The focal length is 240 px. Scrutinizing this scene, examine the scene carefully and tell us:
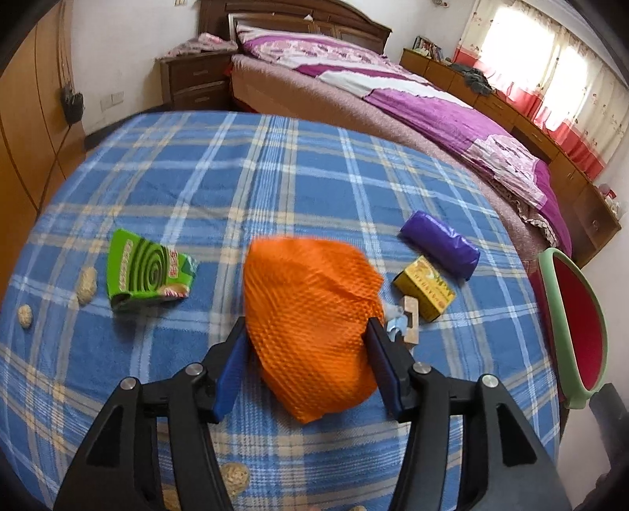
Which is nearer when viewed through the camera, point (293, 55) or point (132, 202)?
point (132, 202)

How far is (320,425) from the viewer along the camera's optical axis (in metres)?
0.10

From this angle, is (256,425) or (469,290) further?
(469,290)

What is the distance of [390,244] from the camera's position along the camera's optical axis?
18.9 centimetres

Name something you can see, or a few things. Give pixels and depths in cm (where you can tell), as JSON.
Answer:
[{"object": "green box", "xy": [149, 271], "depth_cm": 12.6}, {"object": "purple bag roll", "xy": [440, 246], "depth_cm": 17.9}, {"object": "orange foam net", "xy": [311, 326]}, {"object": "woven cloth", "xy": [275, 177], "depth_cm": 20.9}]

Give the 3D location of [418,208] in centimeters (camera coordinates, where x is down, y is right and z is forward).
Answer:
(-5.3, 11.1, 22.9)

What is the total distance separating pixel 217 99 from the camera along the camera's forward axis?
1223 millimetres

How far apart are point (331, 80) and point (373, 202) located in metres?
0.94

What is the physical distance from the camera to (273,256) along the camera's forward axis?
4.25 inches

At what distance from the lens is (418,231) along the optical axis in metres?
0.19

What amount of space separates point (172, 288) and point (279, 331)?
78mm

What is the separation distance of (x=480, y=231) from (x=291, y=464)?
0.960 feet

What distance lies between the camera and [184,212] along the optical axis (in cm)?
16.7

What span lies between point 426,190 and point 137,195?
30.3cm

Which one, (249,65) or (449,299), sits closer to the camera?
(449,299)

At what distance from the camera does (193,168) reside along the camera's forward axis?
198 millimetres

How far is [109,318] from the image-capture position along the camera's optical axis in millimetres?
109

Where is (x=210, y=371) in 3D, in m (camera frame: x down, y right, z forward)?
(0.040, -0.036, 0.074)
